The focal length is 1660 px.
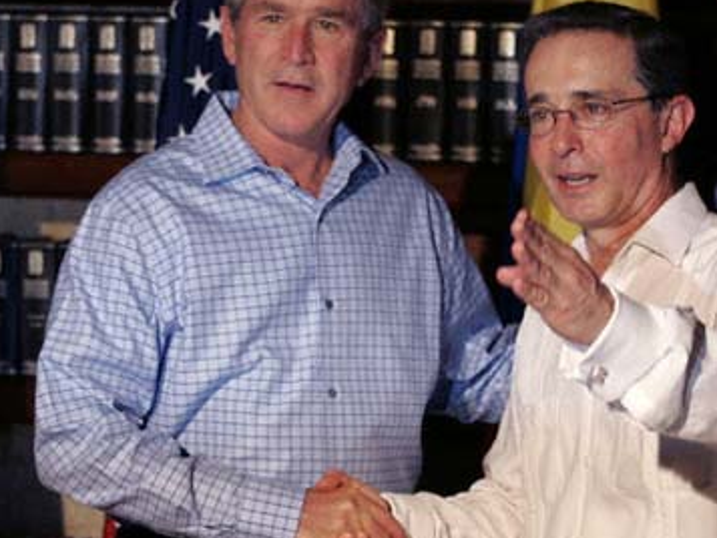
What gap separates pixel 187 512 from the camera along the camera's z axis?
230cm

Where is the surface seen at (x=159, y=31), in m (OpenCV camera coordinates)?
(-0.44, -0.53, 3.70)

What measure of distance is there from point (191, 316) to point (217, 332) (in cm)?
4

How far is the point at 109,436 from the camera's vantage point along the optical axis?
7.67ft

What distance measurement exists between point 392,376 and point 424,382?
2.6 inches

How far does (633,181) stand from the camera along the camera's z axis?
2039 millimetres

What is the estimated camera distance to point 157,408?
96.5 inches

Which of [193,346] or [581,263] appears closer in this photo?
[581,263]

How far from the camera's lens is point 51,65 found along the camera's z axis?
3738mm

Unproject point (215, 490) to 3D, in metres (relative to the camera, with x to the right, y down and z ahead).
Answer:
(-0.20, 0.31, 2.31)

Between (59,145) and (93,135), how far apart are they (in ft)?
0.27

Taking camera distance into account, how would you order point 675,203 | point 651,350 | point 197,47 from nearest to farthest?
point 651,350 < point 675,203 < point 197,47

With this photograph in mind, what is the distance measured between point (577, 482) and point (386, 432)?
584 mm

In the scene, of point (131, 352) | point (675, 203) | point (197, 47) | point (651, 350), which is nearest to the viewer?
point (651, 350)

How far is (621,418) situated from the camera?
1.94m

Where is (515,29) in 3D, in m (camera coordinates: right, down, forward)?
(0.33, -0.51, 3.54)

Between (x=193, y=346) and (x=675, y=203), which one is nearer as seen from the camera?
(x=675, y=203)

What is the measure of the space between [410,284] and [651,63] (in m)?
0.73

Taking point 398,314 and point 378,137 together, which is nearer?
point 398,314

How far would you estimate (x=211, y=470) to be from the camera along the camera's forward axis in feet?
7.65

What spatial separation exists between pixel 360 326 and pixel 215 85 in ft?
3.35

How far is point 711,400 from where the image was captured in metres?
1.61

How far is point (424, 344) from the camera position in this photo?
8.53ft
